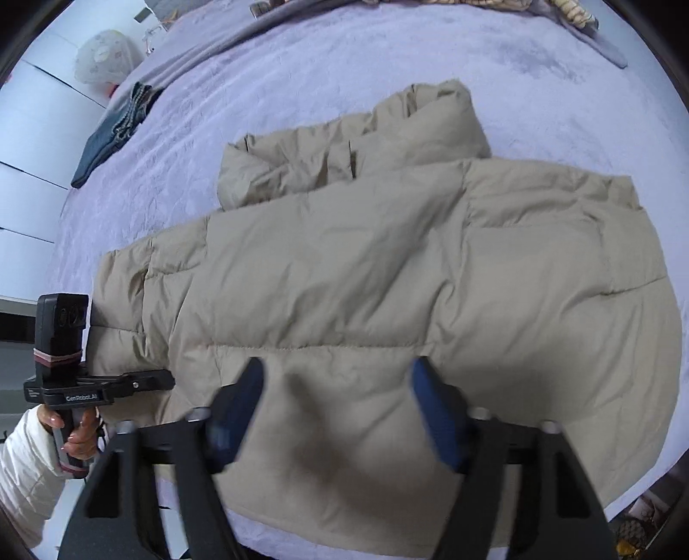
Is pixel (203, 299) out past 0.23 m from the camera? No
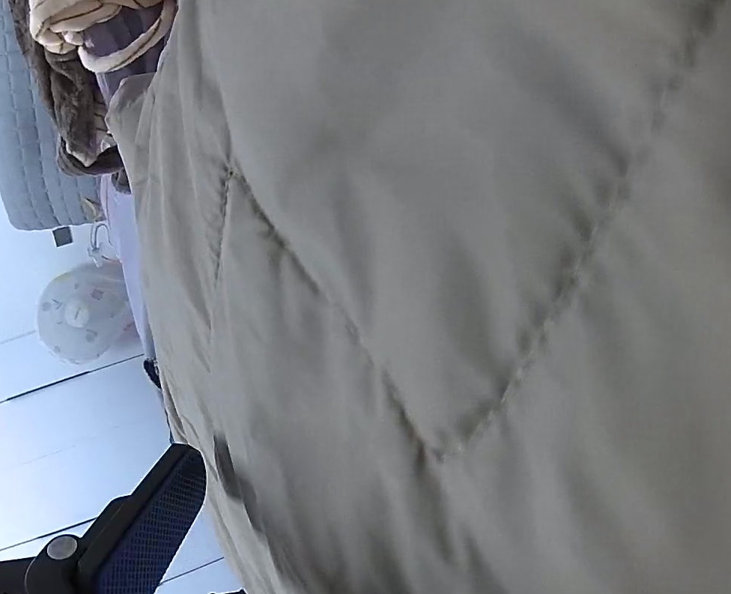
Is pixel (45, 425) out past 0.9 m from the camera? Yes
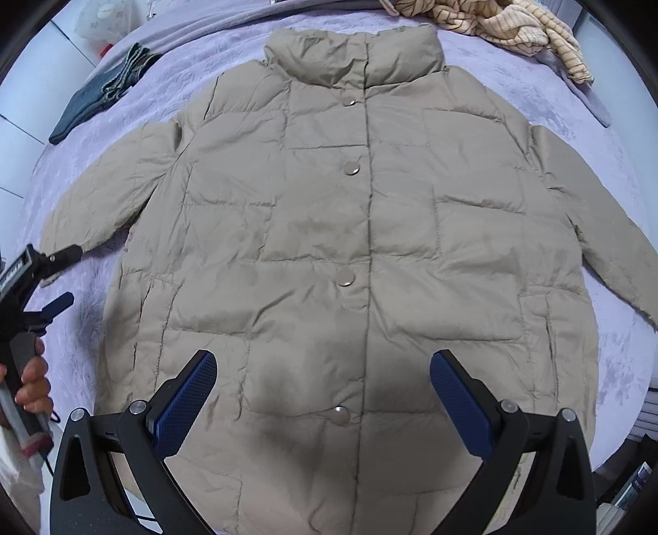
Is pixel (452, 443) out past 0.24 m from the camera? No
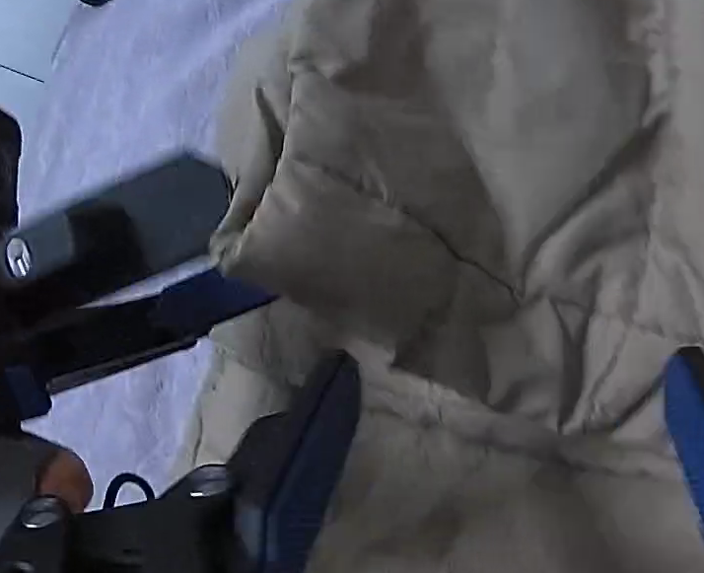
Is pixel (103, 178) out past 1 m from the camera? No
